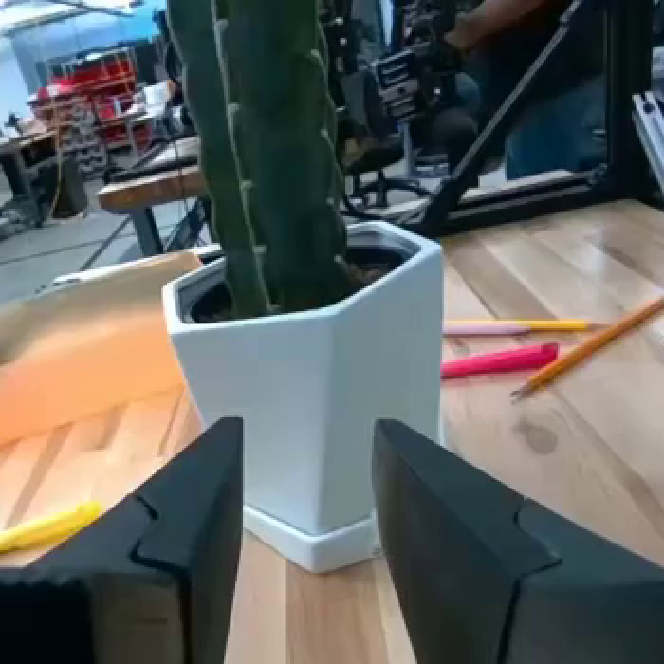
Is the yellow pen seen at [19, 535] positioned to the left or right of the gripper in this frame?
Answer: Should be left.
Find the gripper-frame vertical offset from the pointing axis to the yellow pen seen at [19, 535].
Answer: About 0.186 m down.
